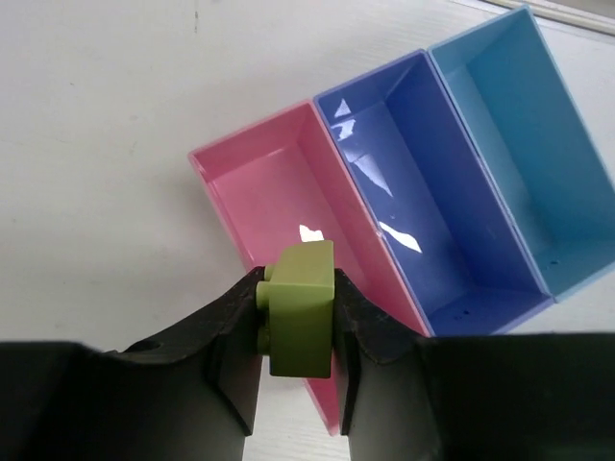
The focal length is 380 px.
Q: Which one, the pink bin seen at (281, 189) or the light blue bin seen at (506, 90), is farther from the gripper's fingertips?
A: light blue bin
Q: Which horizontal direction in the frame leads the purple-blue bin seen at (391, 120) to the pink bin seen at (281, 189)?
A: left
